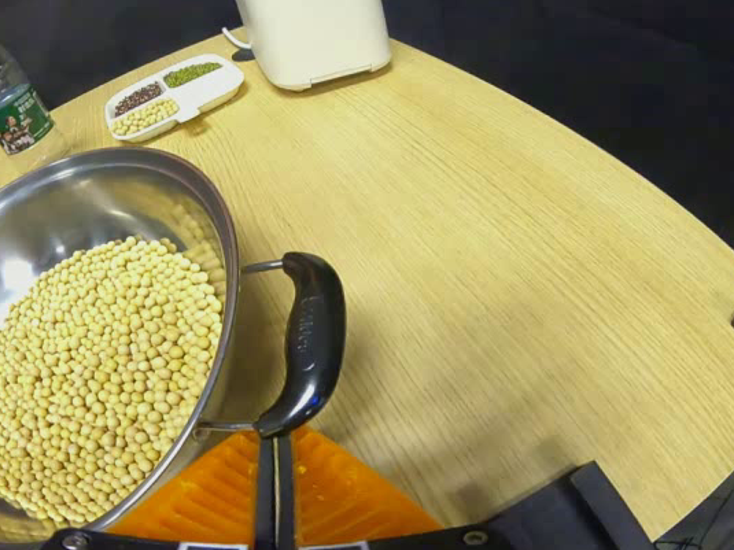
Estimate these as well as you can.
Operator: For the point at (382, 450) and the point at (453, 332), which is farther from the camera?
Robot: The point at (453, 332)
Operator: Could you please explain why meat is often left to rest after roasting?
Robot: Resting lets the juices settle back through the meat, so less is lost when it is cut.
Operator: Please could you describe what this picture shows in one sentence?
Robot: A robot or hand-held gripper with orange fingers is at the black handle of a metal pot of yellowish beans on a wooden table, with a divided dish of beans, a bottle and a white appliance nearby.
Operator: Range to the wooden table at (489, 254)?
Robot: Approximately 229 mm
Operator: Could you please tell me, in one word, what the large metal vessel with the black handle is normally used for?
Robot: Cooking
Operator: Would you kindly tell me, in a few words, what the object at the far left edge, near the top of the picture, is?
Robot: A clear bottle with a green label
